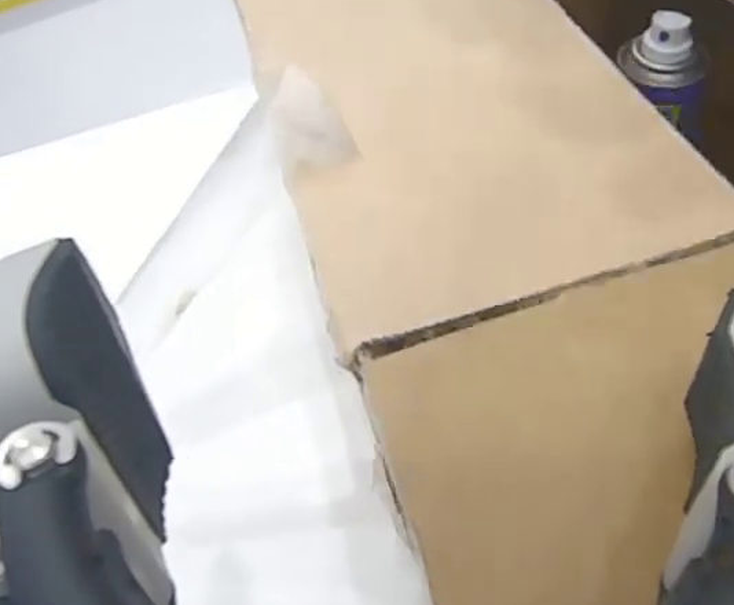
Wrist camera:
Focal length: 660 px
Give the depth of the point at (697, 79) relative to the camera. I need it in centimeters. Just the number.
29.8
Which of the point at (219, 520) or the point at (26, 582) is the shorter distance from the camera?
point at (26, 582)
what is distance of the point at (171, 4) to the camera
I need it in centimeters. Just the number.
184.7
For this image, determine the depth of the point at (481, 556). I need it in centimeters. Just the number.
12.9
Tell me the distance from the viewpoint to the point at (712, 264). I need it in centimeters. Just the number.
15.7
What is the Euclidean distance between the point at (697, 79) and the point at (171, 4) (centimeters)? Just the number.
186.7
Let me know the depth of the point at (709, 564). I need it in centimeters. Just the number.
7.8
